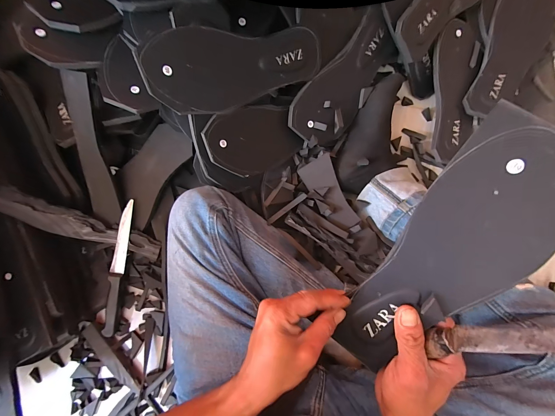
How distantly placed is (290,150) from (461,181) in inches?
10.79

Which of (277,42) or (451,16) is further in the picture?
(451,16)

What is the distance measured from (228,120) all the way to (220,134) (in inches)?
0.99

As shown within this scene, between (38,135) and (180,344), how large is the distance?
0.434 metres

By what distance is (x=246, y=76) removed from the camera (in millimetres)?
356

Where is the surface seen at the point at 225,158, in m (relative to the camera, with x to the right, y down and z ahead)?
(-0.079, -0.076, 0.381)

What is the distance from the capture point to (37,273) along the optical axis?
0.413 m

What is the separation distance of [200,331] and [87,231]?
0.926 ft

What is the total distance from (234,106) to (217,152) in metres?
0.071

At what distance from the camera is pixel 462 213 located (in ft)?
0.699

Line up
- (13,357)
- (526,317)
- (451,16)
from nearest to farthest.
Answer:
(526,317)
(13,357)
(451,16)

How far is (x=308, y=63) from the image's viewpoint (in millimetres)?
396

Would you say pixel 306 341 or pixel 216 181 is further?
pixel 216 181

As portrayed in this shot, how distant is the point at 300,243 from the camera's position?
16.71 inches

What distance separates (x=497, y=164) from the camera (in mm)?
198

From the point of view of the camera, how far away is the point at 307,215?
430 millimetres

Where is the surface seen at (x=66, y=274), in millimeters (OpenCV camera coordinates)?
(-386, 121, 458)

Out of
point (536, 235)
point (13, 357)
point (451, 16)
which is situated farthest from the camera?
point (451, 16)

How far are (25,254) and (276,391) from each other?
0.473 metres

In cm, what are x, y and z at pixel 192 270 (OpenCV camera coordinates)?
(-11.9, 8.8, 35.2)

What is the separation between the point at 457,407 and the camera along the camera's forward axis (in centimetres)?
29.8

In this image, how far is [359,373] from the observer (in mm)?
346

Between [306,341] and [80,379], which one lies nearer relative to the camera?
[306,341]
